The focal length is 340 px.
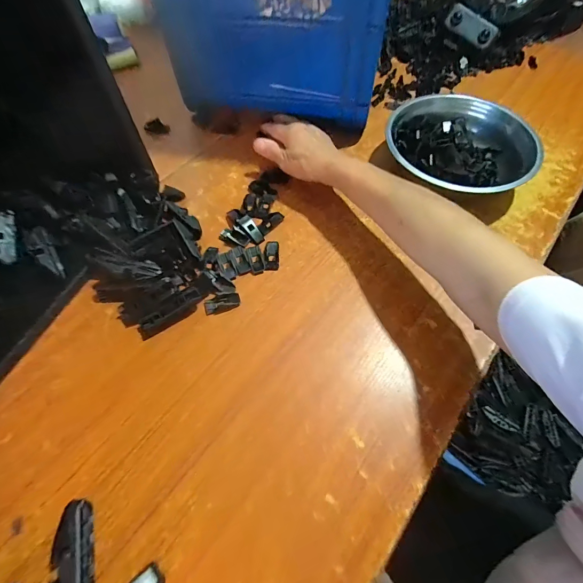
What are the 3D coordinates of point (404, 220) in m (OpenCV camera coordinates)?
(0.116, -0.073, 0.344)

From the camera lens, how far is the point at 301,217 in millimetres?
467

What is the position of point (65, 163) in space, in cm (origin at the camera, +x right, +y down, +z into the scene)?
(-27.0, -15.3, 40.2)

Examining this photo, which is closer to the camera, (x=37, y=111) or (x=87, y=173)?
(x=37, y=111)

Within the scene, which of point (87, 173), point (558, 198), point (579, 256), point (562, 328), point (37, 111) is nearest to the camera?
point (562, 328)

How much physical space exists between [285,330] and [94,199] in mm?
296

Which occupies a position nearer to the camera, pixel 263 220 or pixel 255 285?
pixel 255 285

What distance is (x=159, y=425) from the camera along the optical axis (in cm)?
34.6

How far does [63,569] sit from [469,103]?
69.0 cm

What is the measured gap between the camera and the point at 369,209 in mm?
379

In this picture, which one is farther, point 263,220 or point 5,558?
point 263,220

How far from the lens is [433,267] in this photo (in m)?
0.323

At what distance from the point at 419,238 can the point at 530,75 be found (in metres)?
0.552

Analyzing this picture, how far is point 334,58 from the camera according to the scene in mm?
461

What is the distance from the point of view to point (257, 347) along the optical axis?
1.261 ft

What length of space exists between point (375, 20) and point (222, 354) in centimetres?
44.2

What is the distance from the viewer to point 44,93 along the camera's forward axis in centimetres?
36.8

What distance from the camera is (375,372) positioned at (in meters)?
0.362

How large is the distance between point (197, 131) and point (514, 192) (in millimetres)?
510

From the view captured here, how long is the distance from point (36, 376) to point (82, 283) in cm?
12.0

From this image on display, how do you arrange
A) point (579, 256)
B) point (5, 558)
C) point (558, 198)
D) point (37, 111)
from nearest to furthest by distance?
point (5, 558) → point (37, 111) → point (558, 198) → point (579, 256)

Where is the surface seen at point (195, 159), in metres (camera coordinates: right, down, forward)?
(-0.151, -0.208, 0.531)

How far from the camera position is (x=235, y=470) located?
0.322 m
